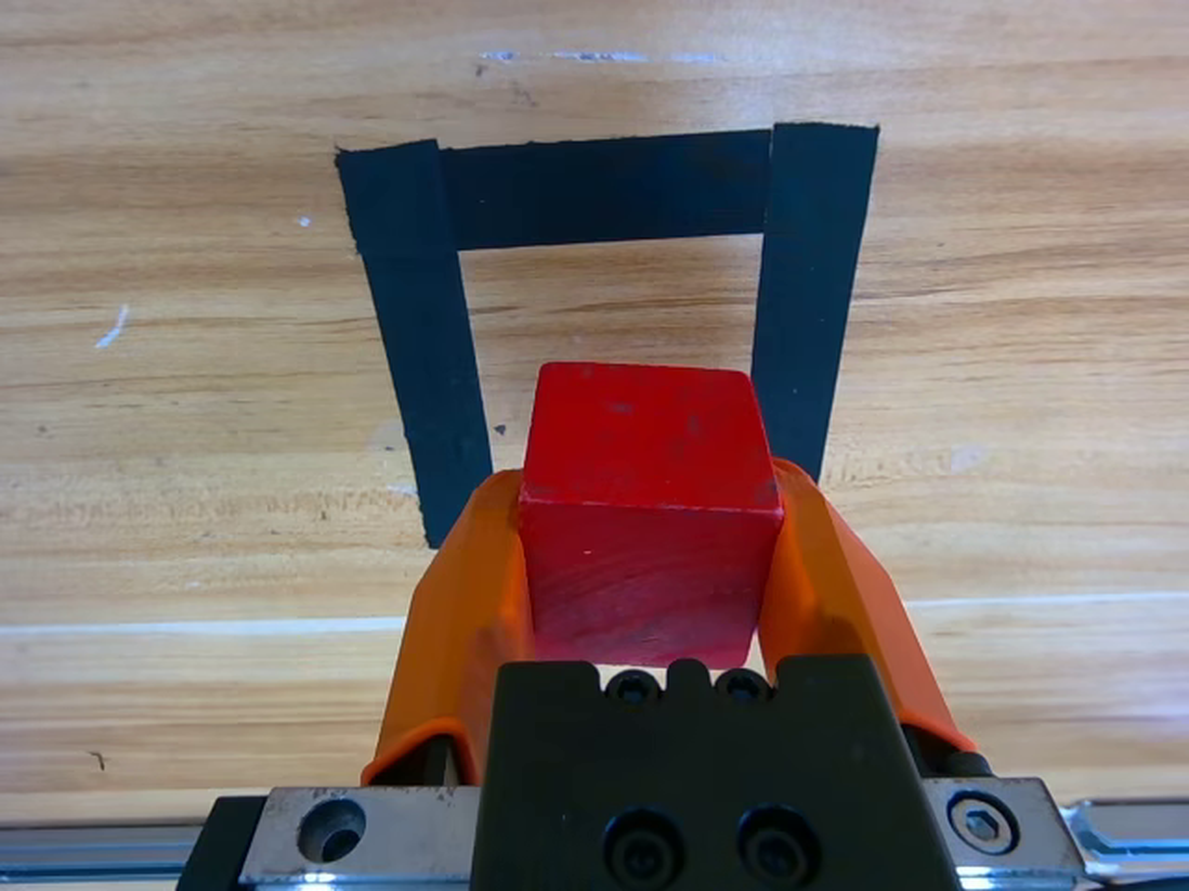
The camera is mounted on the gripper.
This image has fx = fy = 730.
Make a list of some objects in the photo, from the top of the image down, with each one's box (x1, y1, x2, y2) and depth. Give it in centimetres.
black tape: [751, 124, 879, 479], 14.0 cm
black tape: [442, 130, 771, 251], 14.2 cm
black tape: [336, 141, 492, 548], 14.6 cm

